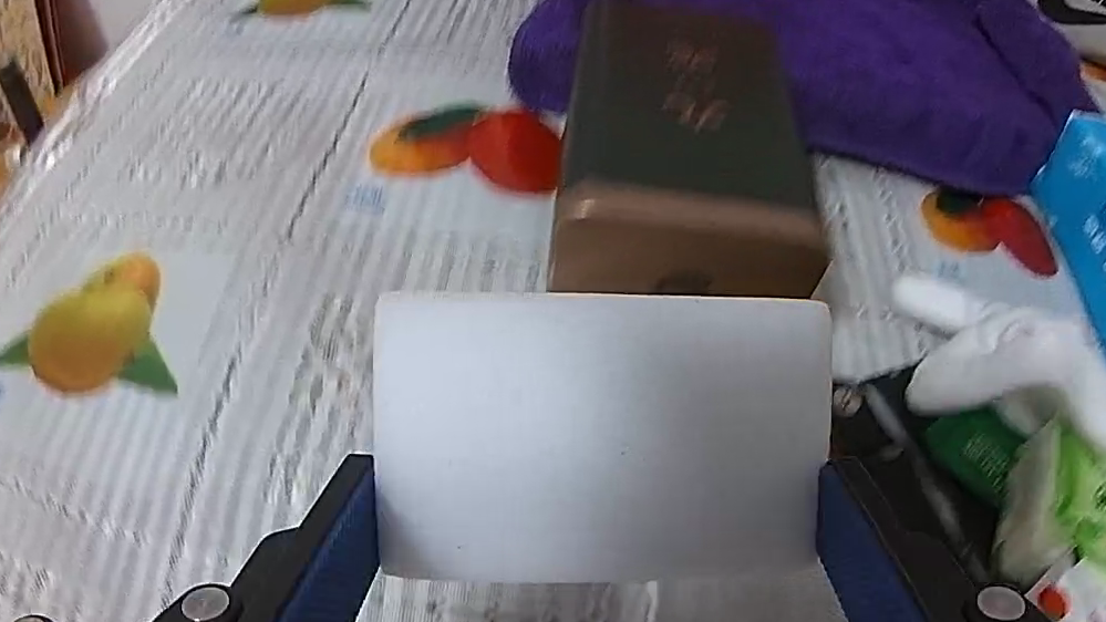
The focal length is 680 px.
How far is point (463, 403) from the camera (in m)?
0.106
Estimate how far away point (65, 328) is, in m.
0.197
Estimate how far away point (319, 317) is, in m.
0.217
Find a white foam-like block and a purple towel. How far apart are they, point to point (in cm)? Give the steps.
White foam-like block: at (547, 436), depth ≈ 10.5 cm
Purple towel: at (917, 66), depth ≈ 36.8 cm
Difference across the image ≈ 25.7 cm
Depth difference = 36.8 - 10.5 = 26.3 cm
Total distance = √(difference across the image² + depth difference²) = √(25.7² + 26.3²) = 36.8 cm
